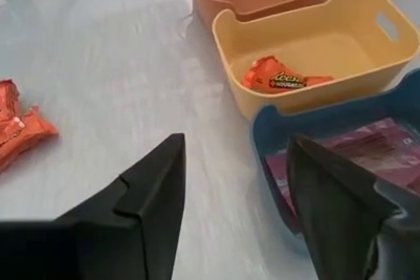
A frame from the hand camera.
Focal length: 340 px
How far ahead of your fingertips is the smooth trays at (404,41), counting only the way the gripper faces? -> Approx. 17.9cm.
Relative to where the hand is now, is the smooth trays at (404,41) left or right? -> Pretty sure it's right.
